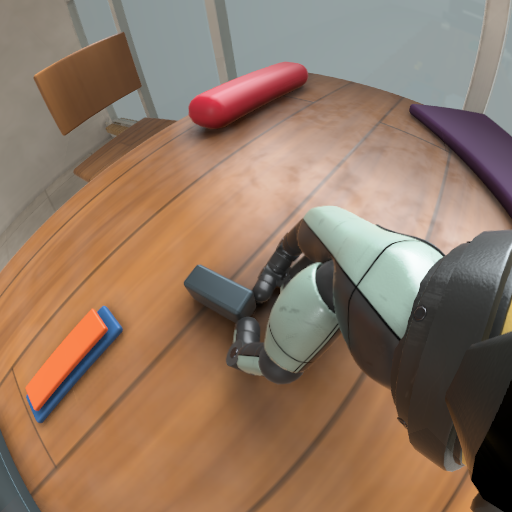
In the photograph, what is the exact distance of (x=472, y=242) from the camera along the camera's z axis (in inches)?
1.70

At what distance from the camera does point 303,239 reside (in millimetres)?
121

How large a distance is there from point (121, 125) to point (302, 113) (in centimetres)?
203.9

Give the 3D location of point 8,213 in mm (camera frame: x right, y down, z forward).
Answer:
(-2398, -412, 1605)

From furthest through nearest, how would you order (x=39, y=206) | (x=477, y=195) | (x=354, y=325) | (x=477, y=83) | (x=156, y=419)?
1. (x=39, y=206)
2. (x=477, y=83)
3. (x=477, y=195)
4. (x=156, y=419)
5. (x=354, y=325)

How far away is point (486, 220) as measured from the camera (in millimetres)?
202

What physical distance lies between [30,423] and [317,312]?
0.267 metres

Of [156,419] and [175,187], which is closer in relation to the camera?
[156,419]

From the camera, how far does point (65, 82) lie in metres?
0.651

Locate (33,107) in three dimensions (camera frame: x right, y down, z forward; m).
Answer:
(-1.976, -1.319, 1.355)

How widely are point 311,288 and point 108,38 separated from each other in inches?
51.24

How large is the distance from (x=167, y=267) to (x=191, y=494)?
0.589 ft

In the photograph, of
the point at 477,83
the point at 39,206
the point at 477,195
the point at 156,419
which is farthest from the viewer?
the point at 39,206

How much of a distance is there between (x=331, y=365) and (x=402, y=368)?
11.7cm

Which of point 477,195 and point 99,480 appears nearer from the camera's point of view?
point 99,480

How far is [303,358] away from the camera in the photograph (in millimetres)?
95

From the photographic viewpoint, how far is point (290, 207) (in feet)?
0.771

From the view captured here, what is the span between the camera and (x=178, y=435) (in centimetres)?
13.3

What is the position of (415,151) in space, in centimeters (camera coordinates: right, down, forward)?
(21.6, -14.2, 27.7)

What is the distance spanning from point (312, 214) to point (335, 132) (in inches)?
9.87

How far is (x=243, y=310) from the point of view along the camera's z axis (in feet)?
0.519

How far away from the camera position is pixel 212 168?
0.936 feet

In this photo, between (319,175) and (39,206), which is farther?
(39,206)
